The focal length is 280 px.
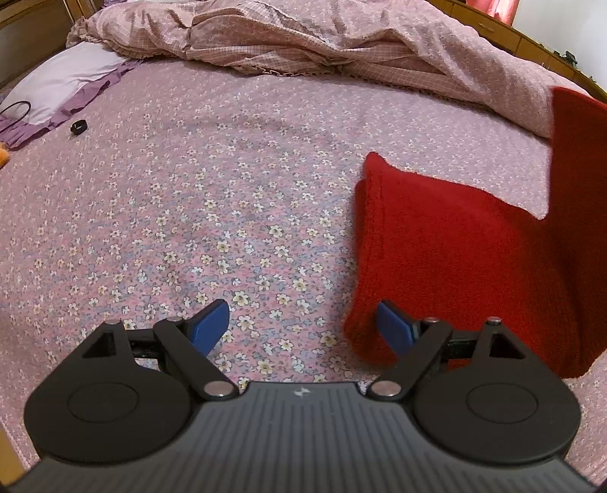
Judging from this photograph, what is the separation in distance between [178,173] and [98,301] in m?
0.160

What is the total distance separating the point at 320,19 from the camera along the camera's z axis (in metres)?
0.437

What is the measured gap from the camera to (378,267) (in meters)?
0.171

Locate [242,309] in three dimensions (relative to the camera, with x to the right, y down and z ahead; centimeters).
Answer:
(-4.4, 5.1, 20.1)

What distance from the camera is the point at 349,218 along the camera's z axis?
0.265 m

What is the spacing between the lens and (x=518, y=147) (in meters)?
0.436

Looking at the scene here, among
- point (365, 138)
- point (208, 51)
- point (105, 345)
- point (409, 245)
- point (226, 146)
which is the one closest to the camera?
point (105, 345)

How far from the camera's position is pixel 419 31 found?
40.7 centimetres

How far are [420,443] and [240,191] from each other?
0.263 meters

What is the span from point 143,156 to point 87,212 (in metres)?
0.101

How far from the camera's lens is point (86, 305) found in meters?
0.179

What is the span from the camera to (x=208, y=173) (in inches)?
11.34

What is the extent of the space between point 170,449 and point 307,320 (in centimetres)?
16.6

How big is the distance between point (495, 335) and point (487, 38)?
2454 millimetres

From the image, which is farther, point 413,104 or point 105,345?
point 413,104

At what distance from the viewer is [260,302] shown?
206 millimetres

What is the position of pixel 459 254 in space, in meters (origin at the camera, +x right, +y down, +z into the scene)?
(0.110, 0.011, 0.179)

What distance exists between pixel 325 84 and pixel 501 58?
0.404 m

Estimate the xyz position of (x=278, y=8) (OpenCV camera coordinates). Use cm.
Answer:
(-5.0, -45.7, 42.5)

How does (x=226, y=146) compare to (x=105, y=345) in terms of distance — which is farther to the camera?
(x=226, y=146)

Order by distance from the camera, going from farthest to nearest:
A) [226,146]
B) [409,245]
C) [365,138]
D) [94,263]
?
[365,138] > [226,146] > [94,263] > [409,245]

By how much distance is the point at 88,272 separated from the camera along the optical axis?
19.8cm

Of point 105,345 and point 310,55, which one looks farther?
point 310,55
